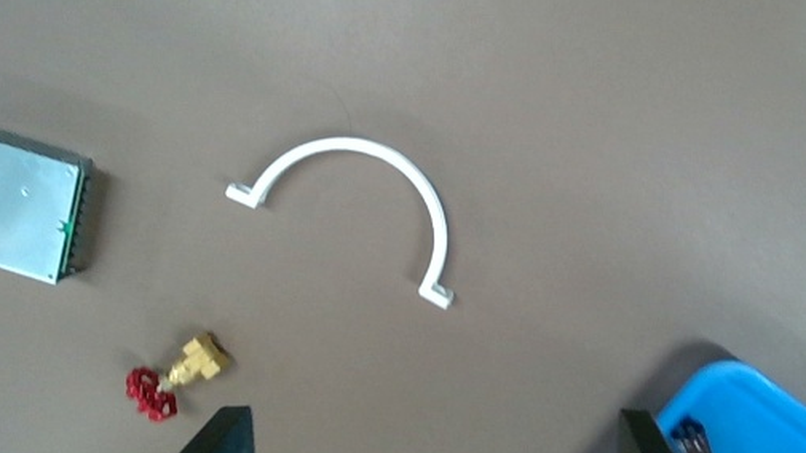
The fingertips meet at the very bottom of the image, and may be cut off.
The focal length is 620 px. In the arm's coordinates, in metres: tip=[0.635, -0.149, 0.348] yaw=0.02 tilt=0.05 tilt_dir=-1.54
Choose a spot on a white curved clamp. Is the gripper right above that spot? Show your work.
White curved clamp: at (251, 195)
Spot straight below the gripper: (462, 224)
Error right in the picture ≈ -0.165 m
Error up in the picture ≈ 0.031 m
Picture right, in the arm's axes = (cos(yaw), sin(yaw)) = (cos(0.02), sin(0.02)) = (1.000, 0.020)
Picture up, in the arm's axes = (-sin(yaw), cos(yaw)) = (-0.020, 1.000)
Move = error right * picture right + error up * picture up = -0.165 * (1.000, 0.020) + 0.031 * (-0.020, 1.000) = (-0.166, 0.028) m
New position = tip + move = (0.635, -0.149) + (-0.166, 0.028) = (0.469, -0.121) m
Distance to move = sqrt((-0.166)^2 + 0.028^2) = 0.168 m
Lined up (within 0.02 m)? 0.168 >= 0.02, so no
